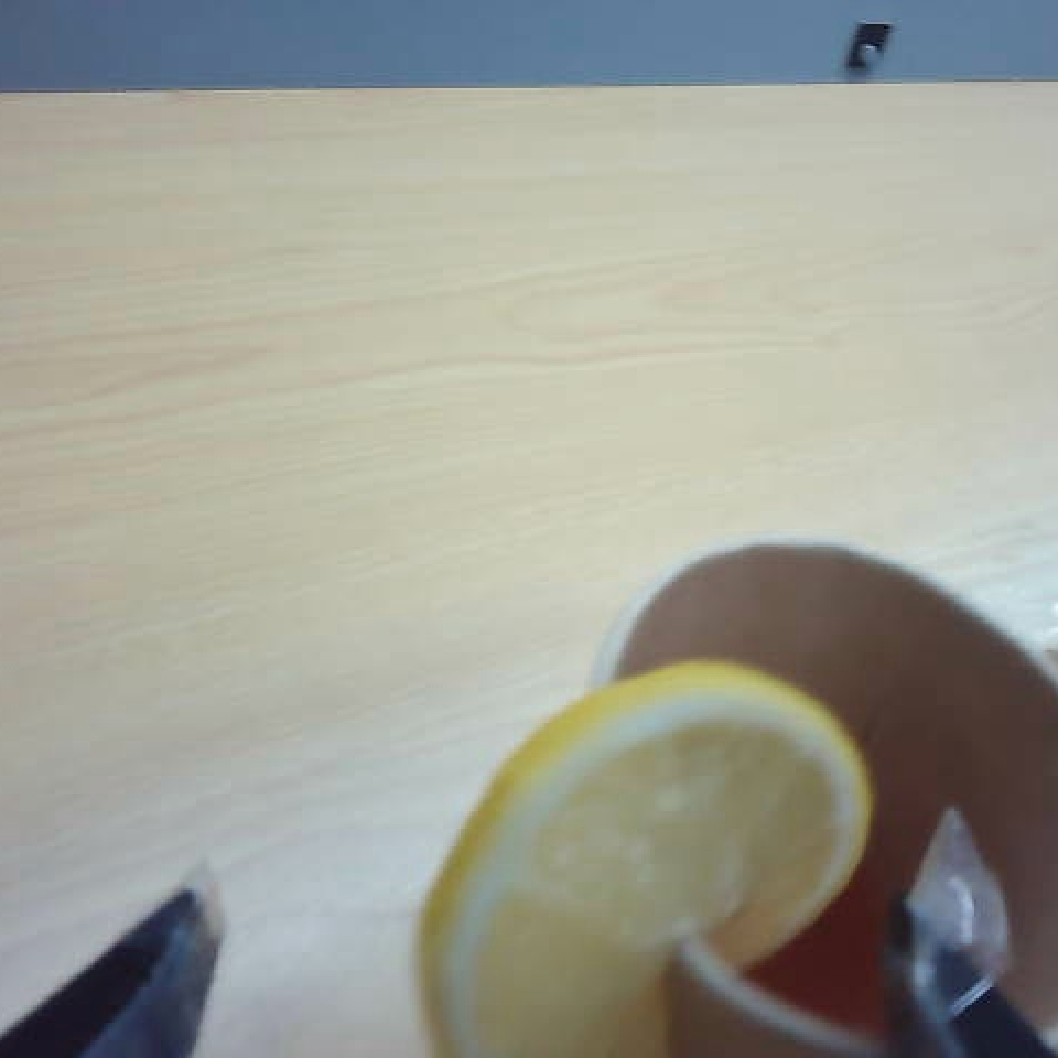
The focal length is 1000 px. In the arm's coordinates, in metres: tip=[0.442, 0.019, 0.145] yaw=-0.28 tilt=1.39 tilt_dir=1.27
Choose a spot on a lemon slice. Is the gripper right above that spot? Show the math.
Lemon slice: pixel (642, 858)
Going straight down, the gripper lands at: (537, 953)
Error right in the picture ~ 0.010 m
Error up in the picture ~ 0.010 m
Picture right, in the arm's axes = (cos(yaw), sin(yaw)) = (cos(-0.28), sin(-0.28)) = (0.961, -0.276)
Picture up, in the arm's axes = (-sin(yaw), cos(yaw)) = (0.276, 0.961)
Move = error right * picture right + error up * picture up = 0.010 * (0.961, -0.276) + 0.010 * (0.276, 0.961) = (0.012, 0.007) m
Goal = tip + move = (0.442, 0.019) + (0.012, 0.007) = (0.454, 0.026) m
Distance to move = sqrt(0.012**2 + 0.007**2) = 0.014 m
Lined up (within 0.02 m)? 0.014 < 0.02, so yes
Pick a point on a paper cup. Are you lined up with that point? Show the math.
Paper cup: pixel (1019, 752)
Going straight down, the gripper lands at: (537, 953)
Error right in the picture ~ 0.068 m
Error up in the picture ~ 0.045 m
Picture right, in the arm's axes = (cos(yaw), sin(yaw)) = (cos(-0.28), sin(-0.28)) = (0.961, -0.276)
Picture up, in the arm's axes = (-sin(yaw), cos(yaw)) = (0.276, 0.961)
Move = error right * picture right + error up * picture up = 0.068 * (0.961, -0.276) + 0.045 * (0.276, 0.961) = (0.078, 0.024) m
Goal = tip + move = (0.442, 0.019) + (0.078, 0.024) = (0.520, 0.043) m
Distance to move = sqrt(0.078**2 + 0.024**2) = 0.082 m
Lined up (within 0.02 m)? 0.082 >= 0.02, so no
